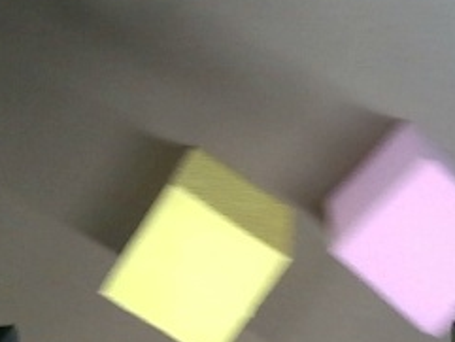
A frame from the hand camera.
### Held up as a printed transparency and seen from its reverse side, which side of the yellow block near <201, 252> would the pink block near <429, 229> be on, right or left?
Left.

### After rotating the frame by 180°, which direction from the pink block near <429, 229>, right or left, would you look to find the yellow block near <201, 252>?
Right.

